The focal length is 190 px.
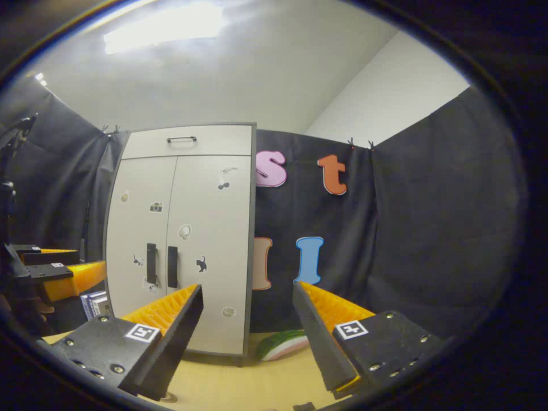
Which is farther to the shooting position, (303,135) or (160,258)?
(303,135)

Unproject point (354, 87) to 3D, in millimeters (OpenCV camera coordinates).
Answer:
(1025, -1552, 1570)

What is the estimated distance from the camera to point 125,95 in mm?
1378

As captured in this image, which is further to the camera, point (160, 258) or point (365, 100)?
point (365, 100)

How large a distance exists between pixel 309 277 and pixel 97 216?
3.924 feet

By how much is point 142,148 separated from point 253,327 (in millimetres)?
1183

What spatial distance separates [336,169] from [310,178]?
22.1 centimetres

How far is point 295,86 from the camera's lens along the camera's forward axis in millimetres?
1865

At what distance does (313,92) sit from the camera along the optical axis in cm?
196.0

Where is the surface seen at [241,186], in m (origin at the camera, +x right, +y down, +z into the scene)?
(-0.103, -0.070, 0.579)

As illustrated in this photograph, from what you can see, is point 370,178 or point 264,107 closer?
point 370,178

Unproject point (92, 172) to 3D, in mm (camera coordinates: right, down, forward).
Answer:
(-1005, -228, 630)

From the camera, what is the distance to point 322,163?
1.12m

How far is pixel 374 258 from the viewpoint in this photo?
3.411ft

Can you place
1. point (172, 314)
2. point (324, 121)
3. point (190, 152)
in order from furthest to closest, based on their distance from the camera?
1. point (324, 121)
2. point (190, 152)
3. point (172, 314)

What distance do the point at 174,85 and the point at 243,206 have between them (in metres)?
2.26

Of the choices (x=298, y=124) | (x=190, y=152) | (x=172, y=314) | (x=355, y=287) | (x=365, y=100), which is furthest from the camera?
(x=298, y=124)

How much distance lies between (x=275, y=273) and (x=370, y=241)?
0.66m

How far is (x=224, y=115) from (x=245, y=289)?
2668 mm

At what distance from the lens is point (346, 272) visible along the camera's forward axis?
38.76 inches

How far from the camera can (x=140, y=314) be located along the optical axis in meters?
0.07

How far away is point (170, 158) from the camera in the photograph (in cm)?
55.9

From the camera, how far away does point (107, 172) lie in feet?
2.22
